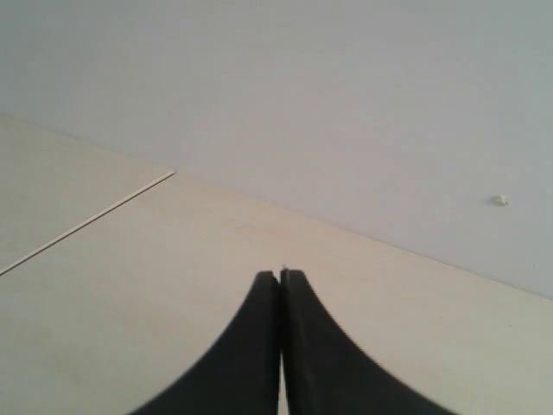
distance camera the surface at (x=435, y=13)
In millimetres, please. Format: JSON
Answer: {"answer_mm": 538}
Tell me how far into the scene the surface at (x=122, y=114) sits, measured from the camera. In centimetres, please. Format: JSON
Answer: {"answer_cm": 73.8}
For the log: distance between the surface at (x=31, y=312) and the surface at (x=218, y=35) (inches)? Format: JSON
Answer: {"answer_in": 17.0}
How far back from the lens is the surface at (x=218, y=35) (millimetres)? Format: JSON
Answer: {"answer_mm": 624}
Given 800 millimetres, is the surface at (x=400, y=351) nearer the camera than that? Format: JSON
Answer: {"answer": true}
